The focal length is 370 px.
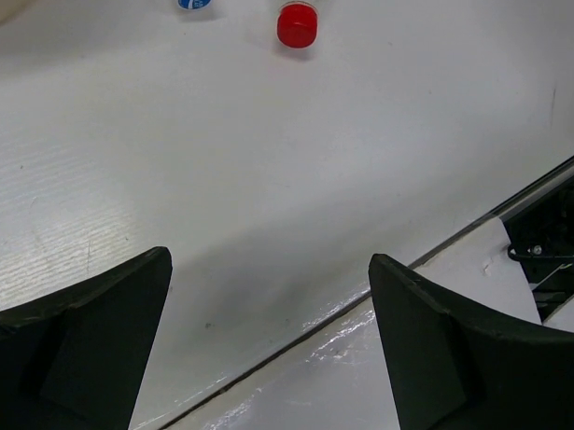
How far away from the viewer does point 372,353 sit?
0.305 metres

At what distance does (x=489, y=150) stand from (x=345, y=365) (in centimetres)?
26.9

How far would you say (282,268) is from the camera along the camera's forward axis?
29.1 centimetres

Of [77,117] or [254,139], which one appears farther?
[254,139]

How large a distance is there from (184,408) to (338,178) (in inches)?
8.43

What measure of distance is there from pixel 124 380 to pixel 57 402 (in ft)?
0.108

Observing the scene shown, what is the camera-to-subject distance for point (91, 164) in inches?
9.95

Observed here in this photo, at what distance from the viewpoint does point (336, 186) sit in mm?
318

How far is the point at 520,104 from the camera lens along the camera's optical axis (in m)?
0.415

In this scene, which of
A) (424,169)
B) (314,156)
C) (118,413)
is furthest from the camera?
(424,169)

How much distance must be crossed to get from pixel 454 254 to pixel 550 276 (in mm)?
141

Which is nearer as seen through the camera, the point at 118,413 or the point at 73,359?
the point at 73,359

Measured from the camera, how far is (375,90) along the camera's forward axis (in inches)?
13.65

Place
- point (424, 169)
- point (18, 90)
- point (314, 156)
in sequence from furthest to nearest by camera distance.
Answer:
1. point (424, 169)
2. point (314, 156)
3. point (18, 90)

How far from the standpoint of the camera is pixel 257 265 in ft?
0.933

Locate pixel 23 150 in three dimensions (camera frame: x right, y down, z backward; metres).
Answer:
(-0.175, -0.043, -0.240)

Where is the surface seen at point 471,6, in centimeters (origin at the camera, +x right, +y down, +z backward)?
(20.6, -23.3, -40.8)

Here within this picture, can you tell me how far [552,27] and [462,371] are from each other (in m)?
0.546

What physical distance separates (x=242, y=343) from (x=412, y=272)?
0.187m

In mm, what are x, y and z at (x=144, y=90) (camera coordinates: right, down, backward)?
(-107, -93, -272)

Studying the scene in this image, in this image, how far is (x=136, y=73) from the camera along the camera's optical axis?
272 millimetres

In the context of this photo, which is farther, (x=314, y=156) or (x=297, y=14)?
(x=314, y=156)

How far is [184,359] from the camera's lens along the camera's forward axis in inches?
10.11
